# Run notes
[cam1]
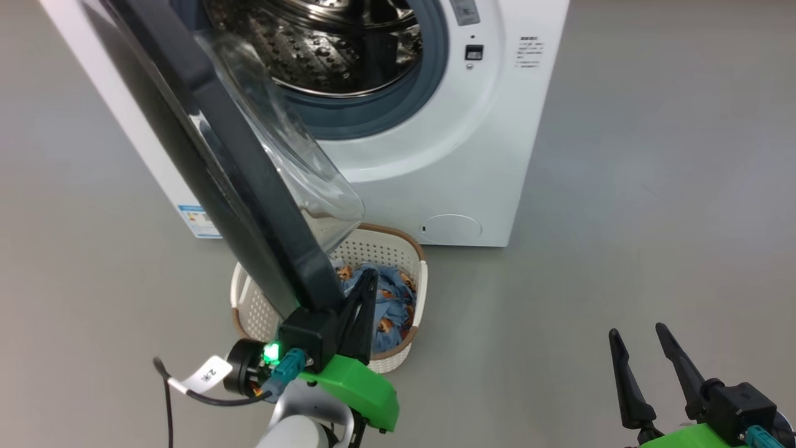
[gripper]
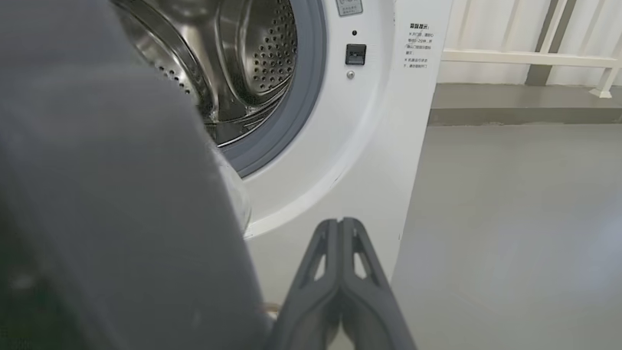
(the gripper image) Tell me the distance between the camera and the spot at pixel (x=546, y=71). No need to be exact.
1.4 m
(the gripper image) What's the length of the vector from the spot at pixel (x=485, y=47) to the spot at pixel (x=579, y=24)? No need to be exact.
0.4 m
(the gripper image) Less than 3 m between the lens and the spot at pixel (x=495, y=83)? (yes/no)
Yes
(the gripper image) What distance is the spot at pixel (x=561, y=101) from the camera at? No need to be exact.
1.3 m
